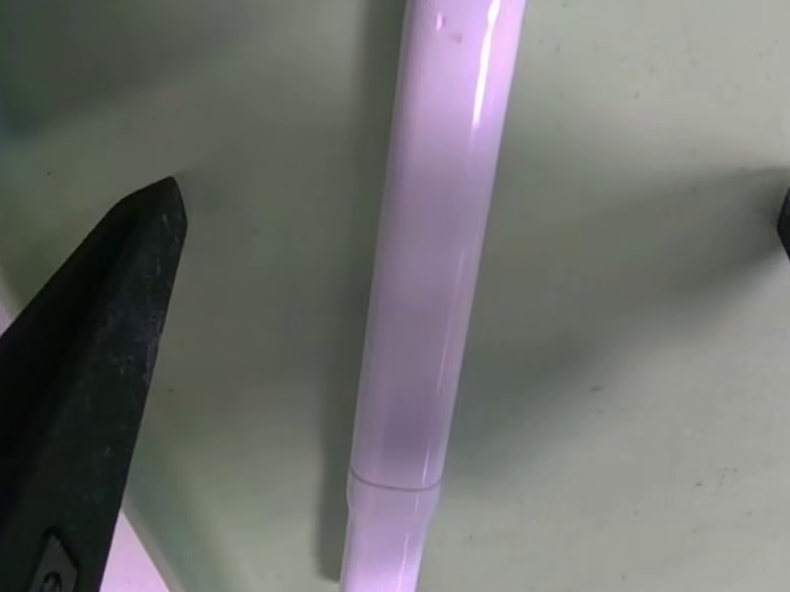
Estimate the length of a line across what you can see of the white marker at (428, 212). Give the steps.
Physical span ≈ 1.6 cm
Opposite edges: (381, 207), (487, 220)
Span in pixels = √((487 - 381)² + (220 - 207)²) = 107 px
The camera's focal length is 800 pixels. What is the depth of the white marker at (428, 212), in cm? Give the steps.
Distance = focal length · physical span / span in pixels = 800 · 1.6 / 107 = 12.0 cm
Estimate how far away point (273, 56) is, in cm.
12.1
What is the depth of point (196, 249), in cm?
13.1
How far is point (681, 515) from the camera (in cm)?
14.6
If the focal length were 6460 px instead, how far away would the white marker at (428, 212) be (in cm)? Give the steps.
Distance = focal length · physical span / span in pixels = 6460 · 1.6 / 107 = 96.6 cm
